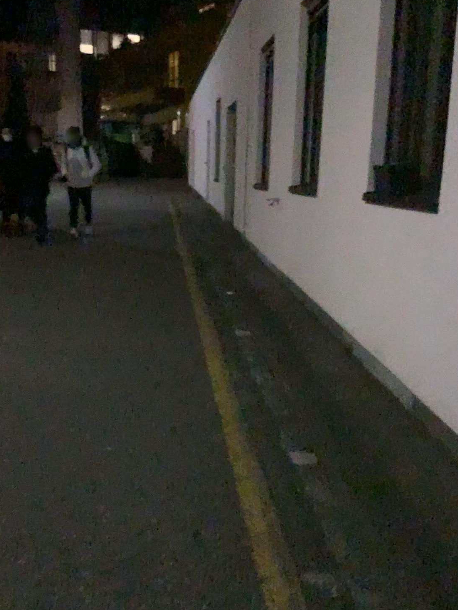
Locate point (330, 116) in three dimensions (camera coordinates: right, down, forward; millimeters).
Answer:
(728, -1353, 4966)

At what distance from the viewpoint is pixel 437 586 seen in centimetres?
223

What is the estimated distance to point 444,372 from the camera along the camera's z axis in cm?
313

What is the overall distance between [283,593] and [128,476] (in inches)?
39.0

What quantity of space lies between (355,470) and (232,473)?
0.55m

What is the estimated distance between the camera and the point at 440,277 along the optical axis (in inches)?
125

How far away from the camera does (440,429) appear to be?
3.20 meters

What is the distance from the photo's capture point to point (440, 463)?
10.1 ft

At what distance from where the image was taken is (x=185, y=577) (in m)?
2.27

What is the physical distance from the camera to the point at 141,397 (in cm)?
395

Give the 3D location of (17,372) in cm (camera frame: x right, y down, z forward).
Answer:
(-133, 43, 422)

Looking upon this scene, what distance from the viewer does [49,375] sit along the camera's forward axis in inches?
166

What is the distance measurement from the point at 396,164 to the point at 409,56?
2.16 feet

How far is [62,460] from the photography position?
307 centimetres

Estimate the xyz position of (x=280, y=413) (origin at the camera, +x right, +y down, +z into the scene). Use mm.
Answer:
(281, 600, 3747)

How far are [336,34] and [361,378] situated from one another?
7.94ft

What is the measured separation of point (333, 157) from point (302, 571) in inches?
129
